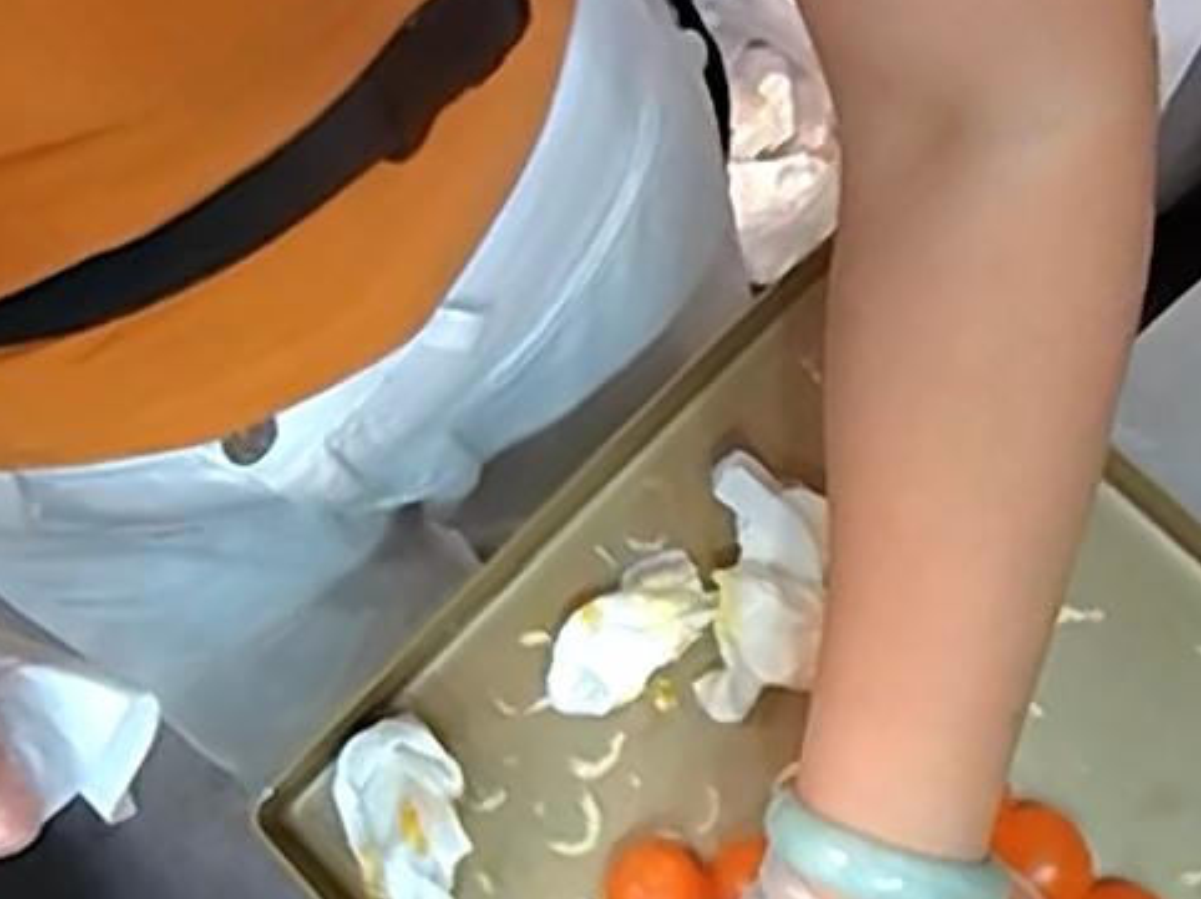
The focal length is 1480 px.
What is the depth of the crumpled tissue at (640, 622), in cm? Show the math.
Edge pixels: (544, 702), (701, 578)
Real size ≈ 6.5 cm
Apparent size = sqrt((701 - 544)^2 + (702 - 578)^2) = 200 px
Distance = focal length * real size / apparent size = 1480 * 6.5 / 200 = 48.1 cm
